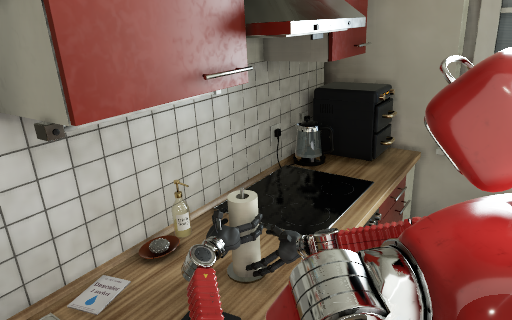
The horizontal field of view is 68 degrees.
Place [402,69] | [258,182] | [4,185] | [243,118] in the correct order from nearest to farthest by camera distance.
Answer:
1. [4,185]
2. [243,118]
3. [258,182]
4. [402,69]

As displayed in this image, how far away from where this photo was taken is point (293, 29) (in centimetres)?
106.1

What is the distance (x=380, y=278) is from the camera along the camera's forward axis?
441mm

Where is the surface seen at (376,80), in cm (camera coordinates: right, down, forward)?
(70.0, -46.2, 220.6)

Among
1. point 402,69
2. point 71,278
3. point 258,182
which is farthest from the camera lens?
point 402,69

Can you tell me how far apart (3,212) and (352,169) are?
153.0 centimetres

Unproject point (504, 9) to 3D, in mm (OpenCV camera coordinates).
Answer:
(1220, -739, 1864)

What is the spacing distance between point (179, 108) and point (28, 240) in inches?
25.80

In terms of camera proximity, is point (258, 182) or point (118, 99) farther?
point (258, 182)

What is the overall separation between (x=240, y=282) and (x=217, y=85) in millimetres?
592

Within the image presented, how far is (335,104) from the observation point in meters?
2.077

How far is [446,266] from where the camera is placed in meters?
0.407

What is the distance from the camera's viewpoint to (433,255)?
42.2 cm

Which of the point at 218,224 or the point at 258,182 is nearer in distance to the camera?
the point at 218,224

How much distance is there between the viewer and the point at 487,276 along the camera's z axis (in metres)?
0.375

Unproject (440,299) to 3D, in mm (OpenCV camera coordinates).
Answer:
(196, 148, 404)

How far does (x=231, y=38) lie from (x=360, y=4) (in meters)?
0.977

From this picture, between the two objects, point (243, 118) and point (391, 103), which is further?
point (391, 103)

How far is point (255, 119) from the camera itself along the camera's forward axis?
1.835 m

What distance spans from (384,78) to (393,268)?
1.921m

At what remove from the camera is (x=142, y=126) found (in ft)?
4.254

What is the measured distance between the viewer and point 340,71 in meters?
2.316

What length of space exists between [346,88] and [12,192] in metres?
1.621
